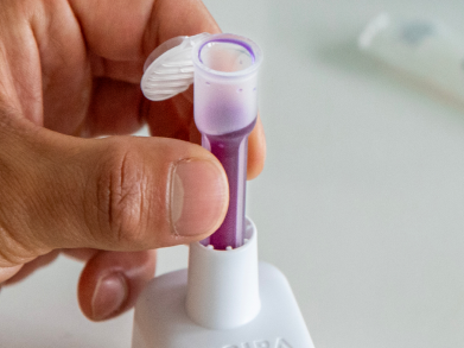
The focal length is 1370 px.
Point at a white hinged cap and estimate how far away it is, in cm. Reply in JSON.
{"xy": [170, 68], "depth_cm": 35.9}
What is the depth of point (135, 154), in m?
0.364
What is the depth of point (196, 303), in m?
0.391
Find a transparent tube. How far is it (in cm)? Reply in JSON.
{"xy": [228, 120], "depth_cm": 35.7}
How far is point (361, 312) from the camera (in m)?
0.465
